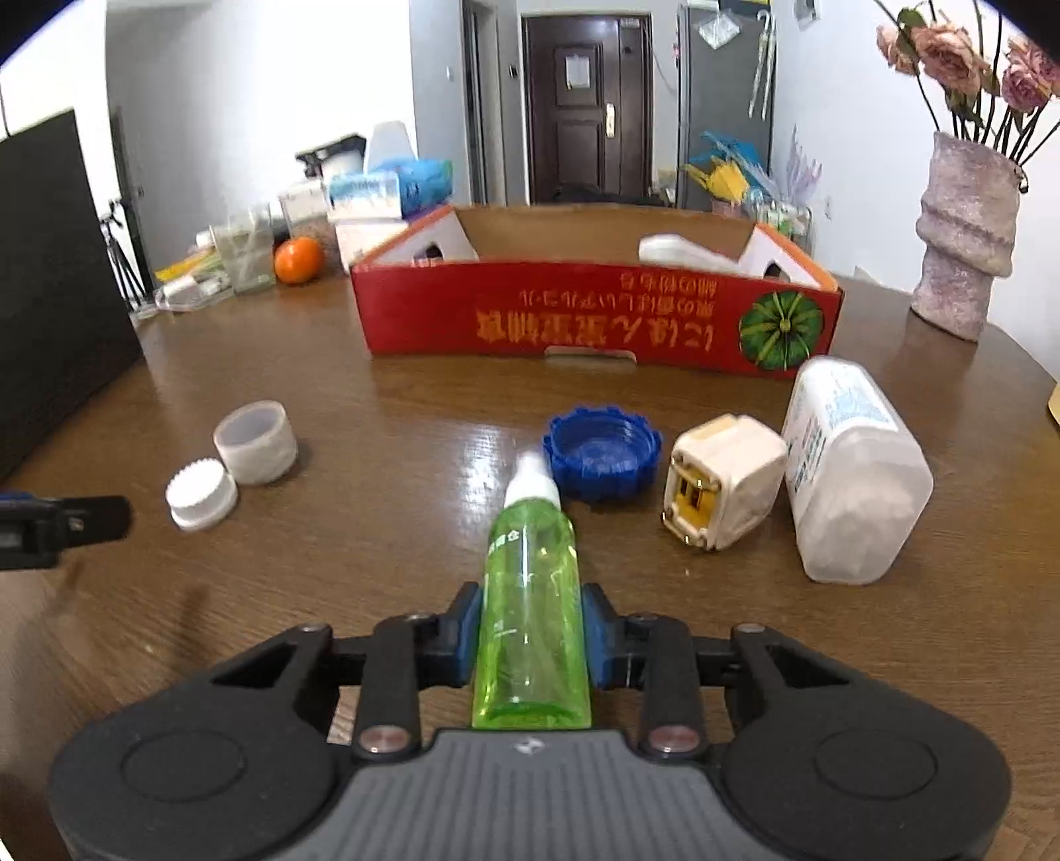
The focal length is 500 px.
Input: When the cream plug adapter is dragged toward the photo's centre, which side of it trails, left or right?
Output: right
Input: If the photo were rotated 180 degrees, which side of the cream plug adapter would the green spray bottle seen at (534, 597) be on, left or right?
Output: right
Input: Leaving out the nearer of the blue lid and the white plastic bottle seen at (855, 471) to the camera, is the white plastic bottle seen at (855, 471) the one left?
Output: no
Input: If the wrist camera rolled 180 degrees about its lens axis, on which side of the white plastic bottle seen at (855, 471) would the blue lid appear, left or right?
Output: right
